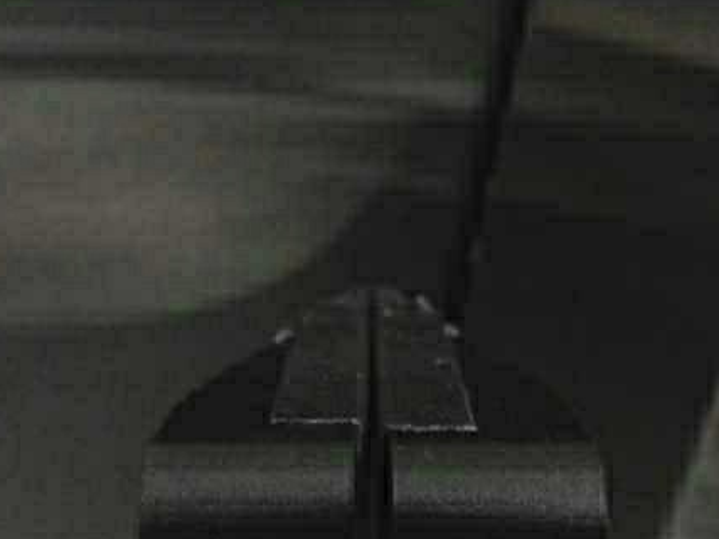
(1) What depth would a depth sensor at the camera report for the point at (662,42) (metres)? Use a full sentence.
Solution: The range from the camera to the point at (662,42) is 0.218 metres.
(2) Estimate how far from the lens the point at (162,66) is. Report lengths in metres. Use a full sentence.
Solution: In this image, the depth of the point at (162,66) is roughly 0.202 metres.
(3) Not the pixel distance, the real one: how far is the point at (120,155) from the point at (620,64) (metres)? Use a full sentence.
Solution: The direct distance between the point at (120,155) and the point at (620,64) works out to 0.100 metres.
(4) depth from camera for the point at (620,64)
Report lengths in metres. Use a full sentence.
Solution: From the lens, the point at (620,64) is about 0.225 metres away.
(5) I want to know how far the point at (544,202) is from the camera. Report lengths in metres. Use a full sentence.
Solution: Relative to the camera, the point at (544,202) sits at a depth of 0.245 metres.
